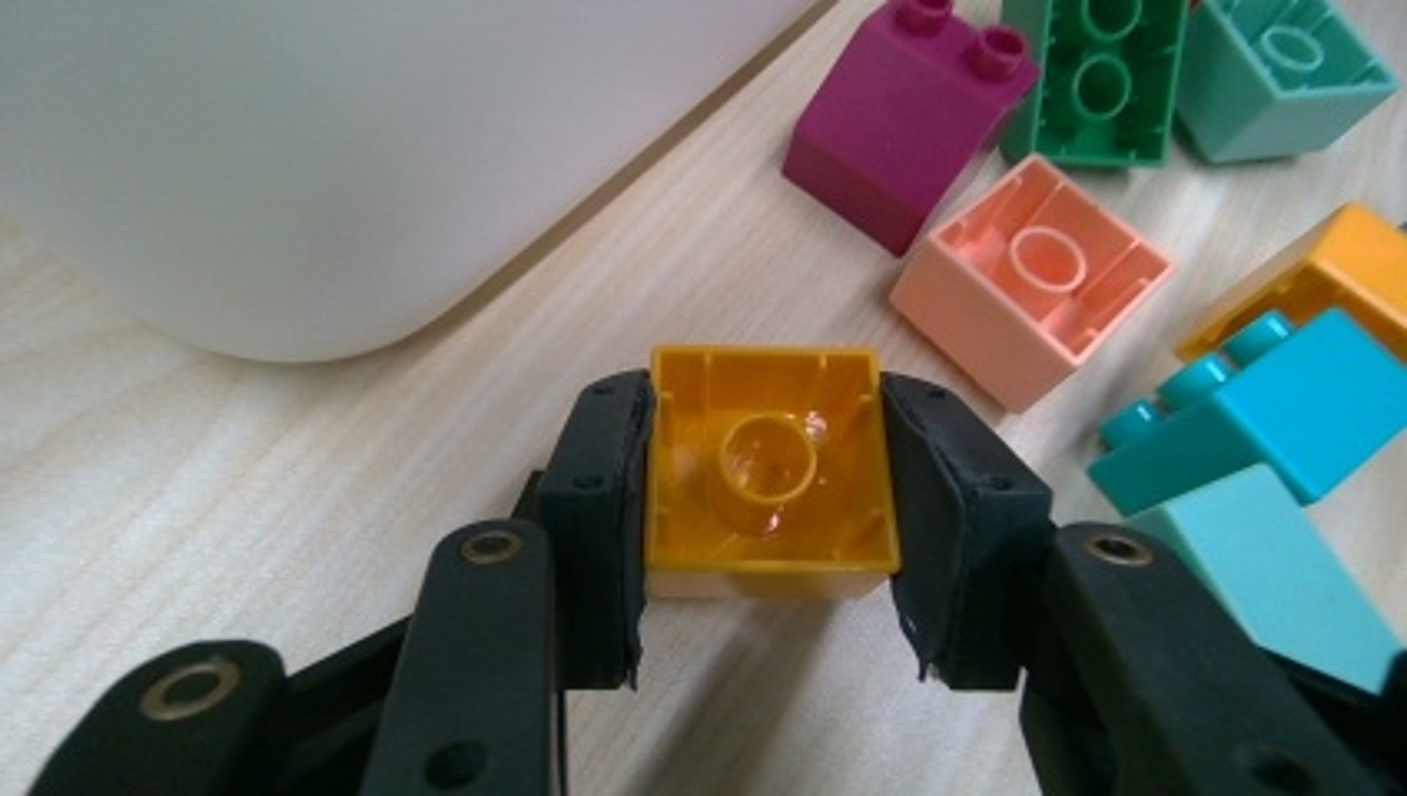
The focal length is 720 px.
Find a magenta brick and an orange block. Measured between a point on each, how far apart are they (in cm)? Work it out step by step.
Magenta brick: at (930, 77), depth ≈ 12.9 cm
Orange block: at (1027, 276), depth ≈ 11.9 cm
Difference in the image plane ≈ 4.0 cm
Depth difference = 12.9 - 11.9 = 1.0 cm
Straight-line distance = sqrt(difference in the image plane^2 + depth difference^2) = sqrt(4.0^2 + 1.0^2) = 4.1 cm
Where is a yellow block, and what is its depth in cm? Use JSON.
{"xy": [1342, 270], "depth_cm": 11.5}
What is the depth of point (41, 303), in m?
0.12
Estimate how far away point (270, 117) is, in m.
0.07
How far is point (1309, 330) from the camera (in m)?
0.11
